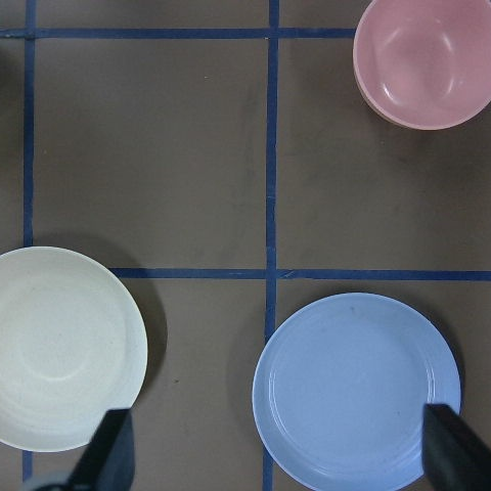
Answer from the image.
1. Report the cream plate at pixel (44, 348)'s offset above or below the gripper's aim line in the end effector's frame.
Down by 7.7 centimetres
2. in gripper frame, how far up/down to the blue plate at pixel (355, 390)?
Down by 12.0 centimetres
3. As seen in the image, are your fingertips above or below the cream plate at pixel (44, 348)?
Below
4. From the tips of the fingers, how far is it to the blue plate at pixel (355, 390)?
34.8 centimetres
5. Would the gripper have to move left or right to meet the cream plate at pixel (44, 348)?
Left
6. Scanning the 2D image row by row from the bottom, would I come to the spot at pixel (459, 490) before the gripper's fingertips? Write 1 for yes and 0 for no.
1
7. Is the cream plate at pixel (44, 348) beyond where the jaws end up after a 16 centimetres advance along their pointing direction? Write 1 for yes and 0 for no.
1
